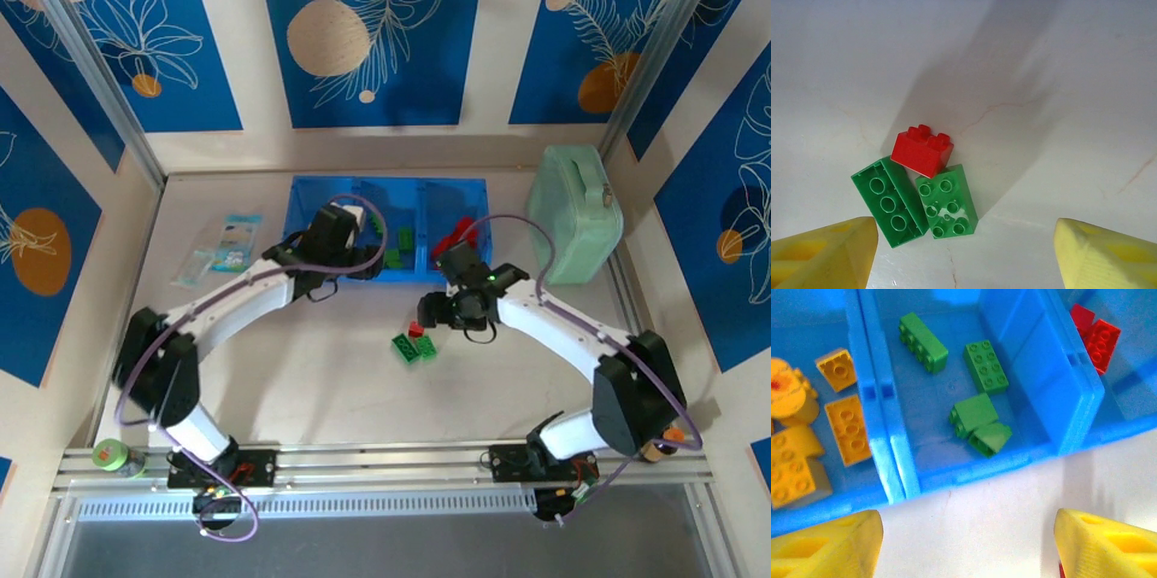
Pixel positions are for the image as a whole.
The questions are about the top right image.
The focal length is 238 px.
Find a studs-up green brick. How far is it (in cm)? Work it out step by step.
Position in the image: (947, 201)
Edge pixels: (938, 174), (957, 235)
Apparent size = sqrt((957 - 938)^2 + (235 - 174)^2) = 64 px
Actual size: about 4.4 cm
Distance = focal length * actual size / apparent size = 238 * 4.4 / 64 = 16.4 cm
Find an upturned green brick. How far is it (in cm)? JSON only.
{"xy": [889, 207], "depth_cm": 17.7}
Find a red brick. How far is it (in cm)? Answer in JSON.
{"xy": [922, 150], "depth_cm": 15.1}
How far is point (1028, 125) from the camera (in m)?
0.162
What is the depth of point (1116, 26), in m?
0.140
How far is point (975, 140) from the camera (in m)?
0.173
